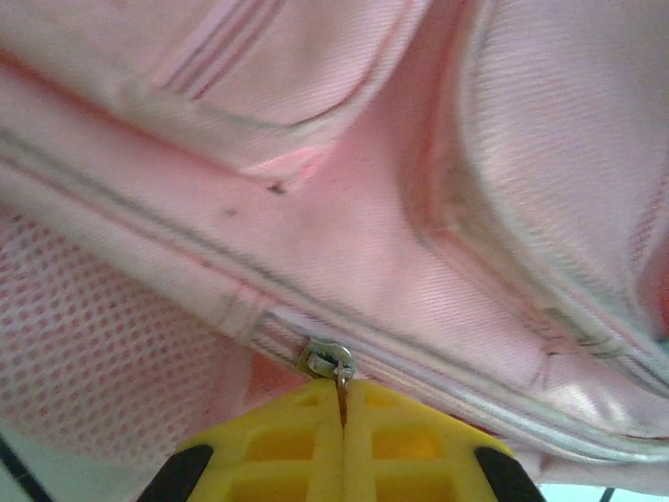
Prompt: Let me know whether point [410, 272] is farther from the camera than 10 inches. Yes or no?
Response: no

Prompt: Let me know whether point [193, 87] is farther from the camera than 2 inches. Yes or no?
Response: yes

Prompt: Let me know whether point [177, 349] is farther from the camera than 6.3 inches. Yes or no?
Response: no

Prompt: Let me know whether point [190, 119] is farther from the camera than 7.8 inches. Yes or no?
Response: no

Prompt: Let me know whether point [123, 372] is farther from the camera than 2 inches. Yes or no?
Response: yes

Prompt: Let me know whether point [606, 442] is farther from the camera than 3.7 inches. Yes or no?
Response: yes

